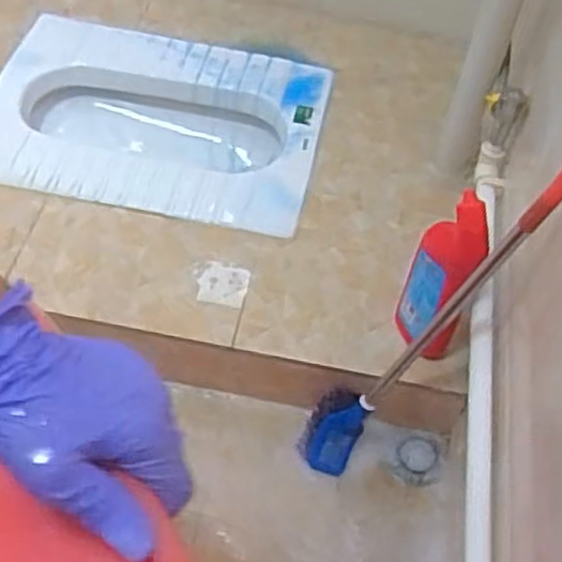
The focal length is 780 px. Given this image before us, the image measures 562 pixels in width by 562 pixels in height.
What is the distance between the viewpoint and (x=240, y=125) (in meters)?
1.26

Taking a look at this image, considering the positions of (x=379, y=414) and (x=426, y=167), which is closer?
(x=379, y=414)

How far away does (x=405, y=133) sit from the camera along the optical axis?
1187mm

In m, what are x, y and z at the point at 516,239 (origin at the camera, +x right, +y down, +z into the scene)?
(0.218, -0.039, 0.717)

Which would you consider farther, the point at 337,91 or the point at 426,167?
the point at 337,91

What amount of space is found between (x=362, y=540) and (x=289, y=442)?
15.2 cm

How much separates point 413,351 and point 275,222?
0.30 metres

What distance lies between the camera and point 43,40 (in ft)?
4.06

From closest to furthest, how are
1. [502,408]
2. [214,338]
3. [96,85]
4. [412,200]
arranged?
[502,408] → [214,338] → [412,200] → [96,85]

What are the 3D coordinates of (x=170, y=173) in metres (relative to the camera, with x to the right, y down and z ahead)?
(-0.157, -0.152, 1.122)

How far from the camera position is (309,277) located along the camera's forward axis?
1.01 m

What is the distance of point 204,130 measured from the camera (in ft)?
4.23

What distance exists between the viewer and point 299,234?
3.450 feet

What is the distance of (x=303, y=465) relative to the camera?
96.0cm

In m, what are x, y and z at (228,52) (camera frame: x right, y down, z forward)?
(-0.083, -0.363, 1.269)

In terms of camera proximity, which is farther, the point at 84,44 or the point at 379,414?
the point at 84,44

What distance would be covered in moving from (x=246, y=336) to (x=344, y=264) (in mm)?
173

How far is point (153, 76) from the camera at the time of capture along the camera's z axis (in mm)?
1229

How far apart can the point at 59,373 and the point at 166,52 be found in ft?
3.31

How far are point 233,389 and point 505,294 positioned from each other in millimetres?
372

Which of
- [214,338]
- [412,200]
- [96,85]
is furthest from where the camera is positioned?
[96,85]

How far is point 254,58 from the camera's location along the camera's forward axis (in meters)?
1.25

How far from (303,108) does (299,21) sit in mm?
202
